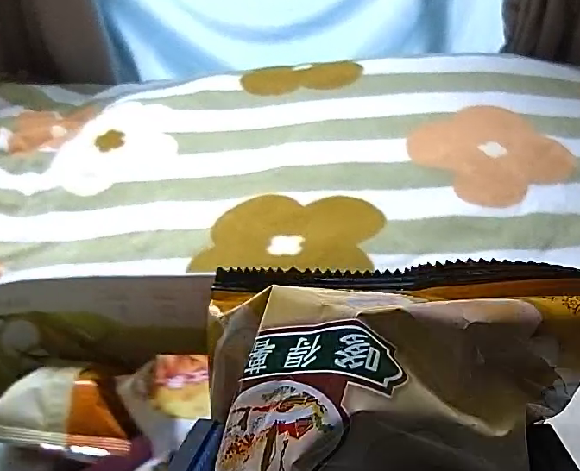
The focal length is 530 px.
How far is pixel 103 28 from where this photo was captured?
1.371 meters

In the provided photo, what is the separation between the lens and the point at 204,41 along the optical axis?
1.448m

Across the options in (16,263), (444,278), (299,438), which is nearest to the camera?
(299,438)

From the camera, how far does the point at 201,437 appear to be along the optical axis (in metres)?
0.095

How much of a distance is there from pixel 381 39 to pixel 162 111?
0.661 meters

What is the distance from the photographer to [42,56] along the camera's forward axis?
139.5cm

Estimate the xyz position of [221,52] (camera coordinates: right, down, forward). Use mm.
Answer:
(-208, -528, 1464)

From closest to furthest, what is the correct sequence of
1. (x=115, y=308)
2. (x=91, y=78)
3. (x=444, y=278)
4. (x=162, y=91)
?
(x=444, y=278) → (x=115, y=308) → (x=162, y=91) → (x=91, y=78)

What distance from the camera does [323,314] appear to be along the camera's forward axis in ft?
0.300

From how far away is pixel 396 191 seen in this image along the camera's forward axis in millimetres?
830

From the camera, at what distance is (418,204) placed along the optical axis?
80.3 cm

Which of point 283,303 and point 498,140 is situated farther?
point 498,140

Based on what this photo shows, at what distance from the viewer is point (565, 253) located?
0.693m

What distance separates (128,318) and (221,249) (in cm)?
44.0

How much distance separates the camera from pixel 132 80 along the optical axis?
5.065 feet

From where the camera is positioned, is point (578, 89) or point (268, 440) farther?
point (578, 89)

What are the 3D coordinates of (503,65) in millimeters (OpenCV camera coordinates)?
(458, -388, 1070)

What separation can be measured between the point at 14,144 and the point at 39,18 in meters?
0.440

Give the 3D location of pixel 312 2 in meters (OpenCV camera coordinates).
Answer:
(0.043, -0.637, 1.351)

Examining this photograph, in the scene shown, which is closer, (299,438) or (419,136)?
(299,438)

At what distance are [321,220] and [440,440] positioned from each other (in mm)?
726

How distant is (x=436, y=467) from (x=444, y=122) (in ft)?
3.071

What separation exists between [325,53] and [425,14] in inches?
11.69
